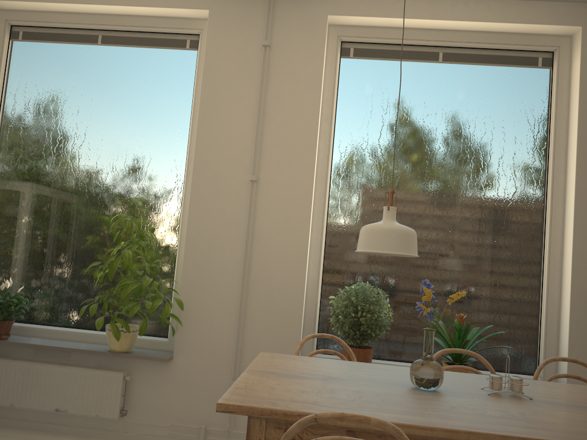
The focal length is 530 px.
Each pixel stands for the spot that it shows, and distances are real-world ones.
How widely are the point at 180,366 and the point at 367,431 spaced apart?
6.69 ft

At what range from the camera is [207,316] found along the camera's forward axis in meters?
3.29

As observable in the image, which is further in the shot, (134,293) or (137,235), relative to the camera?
(134,293)

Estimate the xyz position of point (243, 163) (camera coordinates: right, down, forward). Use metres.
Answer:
(-0.32, -0.36, 3.36)

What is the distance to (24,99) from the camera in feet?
12.1

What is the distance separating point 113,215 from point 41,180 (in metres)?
0.57

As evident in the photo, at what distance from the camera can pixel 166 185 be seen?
11.7 ft

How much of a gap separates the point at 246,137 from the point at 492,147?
5.15ft

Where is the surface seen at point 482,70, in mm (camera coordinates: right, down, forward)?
(1225, -971, 3469)

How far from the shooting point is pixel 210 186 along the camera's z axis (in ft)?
11.0

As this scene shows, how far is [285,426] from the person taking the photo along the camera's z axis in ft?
4.91

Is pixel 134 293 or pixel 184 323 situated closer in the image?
pixel 184 323

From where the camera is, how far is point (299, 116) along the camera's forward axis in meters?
3.36

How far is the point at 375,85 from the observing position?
3.51 metres

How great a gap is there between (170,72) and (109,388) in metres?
2.08

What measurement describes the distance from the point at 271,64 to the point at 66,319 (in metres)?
2.15

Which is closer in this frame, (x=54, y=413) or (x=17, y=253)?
(x=54, y=413)

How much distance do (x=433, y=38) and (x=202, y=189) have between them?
1787 mm

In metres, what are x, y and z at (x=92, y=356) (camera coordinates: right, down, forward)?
(-1.25, 0.85, 3.33)

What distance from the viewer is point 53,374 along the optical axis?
3235 mm

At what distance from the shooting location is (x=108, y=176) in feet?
11.8
